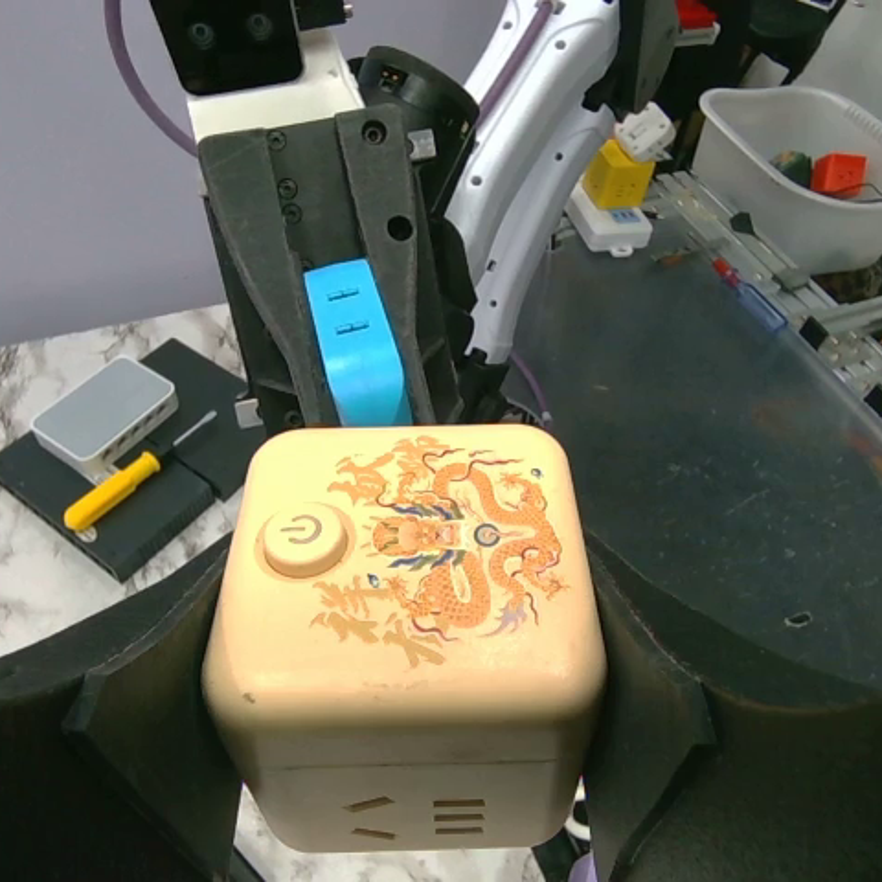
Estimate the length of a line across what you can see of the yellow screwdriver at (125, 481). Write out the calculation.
Actual size ≈ 15.3 cm
Opposite edges: (67, 527), (215, 412)
Size in the image = √((215 - 67)² + (527 - 412)²) = 187 px
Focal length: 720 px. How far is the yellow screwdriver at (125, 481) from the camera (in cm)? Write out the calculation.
Depth = focal length · actual size / size in the image = 720 · 15.3 / 187 = 58.9 cm
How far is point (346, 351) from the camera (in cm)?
15.7
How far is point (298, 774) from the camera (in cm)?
10.5
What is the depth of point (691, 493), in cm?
67.4
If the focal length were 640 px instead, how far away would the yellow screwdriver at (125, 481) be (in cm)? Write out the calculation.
Depth = focal length · actual size / size in the image = 640 · 15.3 / 187 = 52.4 cm
